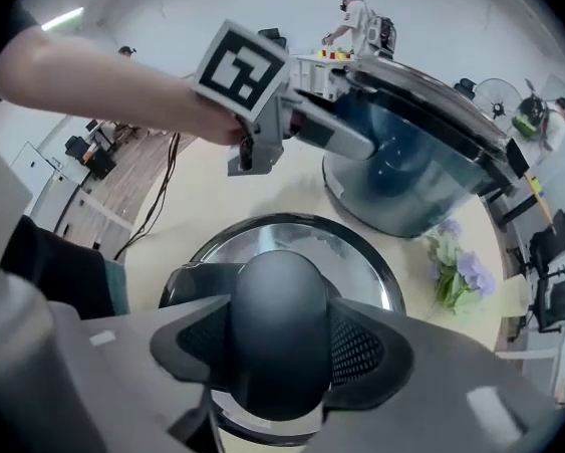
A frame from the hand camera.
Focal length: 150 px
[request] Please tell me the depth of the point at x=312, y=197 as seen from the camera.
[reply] 27.7 cm
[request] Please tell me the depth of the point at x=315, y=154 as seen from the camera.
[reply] 34.2 cm
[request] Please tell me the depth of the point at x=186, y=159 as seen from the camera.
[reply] 38.2 cm
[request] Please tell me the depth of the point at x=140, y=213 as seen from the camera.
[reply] 31.2 cm
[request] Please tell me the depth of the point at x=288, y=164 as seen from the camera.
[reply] 32.8 cm
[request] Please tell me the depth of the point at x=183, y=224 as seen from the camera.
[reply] 26.9 cm
